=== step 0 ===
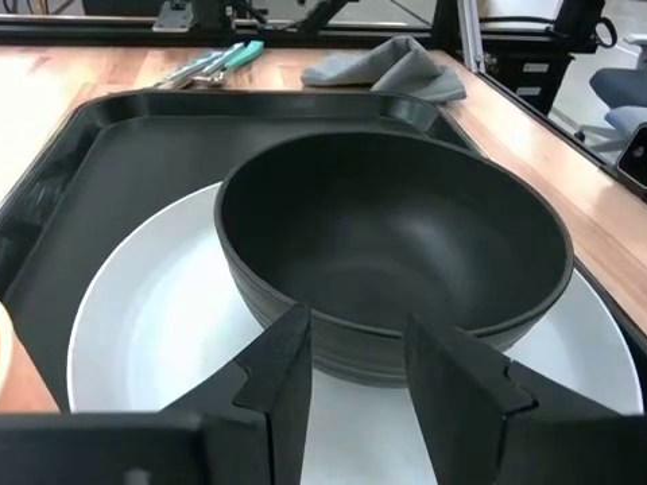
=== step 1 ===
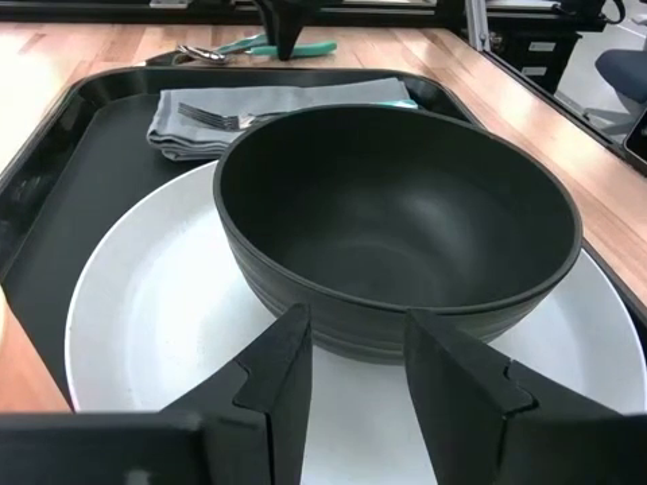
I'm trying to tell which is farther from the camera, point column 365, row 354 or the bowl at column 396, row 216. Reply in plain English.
Of point column 365, row 354 and the bowl at column 396, row 216, the more distant from the viewpoint is the bowl at column 396, row 216.
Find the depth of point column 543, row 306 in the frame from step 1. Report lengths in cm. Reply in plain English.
The distance between the lens and point column 543, row 306 in the frame from step 1 is 24.0 cm.
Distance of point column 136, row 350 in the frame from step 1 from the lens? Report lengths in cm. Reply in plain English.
In camera coordinates, point column 136, row 350 in the frame from step 1 has a depth of 20.2 cm.
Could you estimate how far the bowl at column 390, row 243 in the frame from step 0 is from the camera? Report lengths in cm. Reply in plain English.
The camera sees the bowl at column 390, row 243 in the frame from step 0 at a depth of 25.2 cm.
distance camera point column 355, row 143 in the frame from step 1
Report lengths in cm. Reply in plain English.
Point column 355, row 143 in the frame from step 1 has a depth from the camera of 23.9 cm.
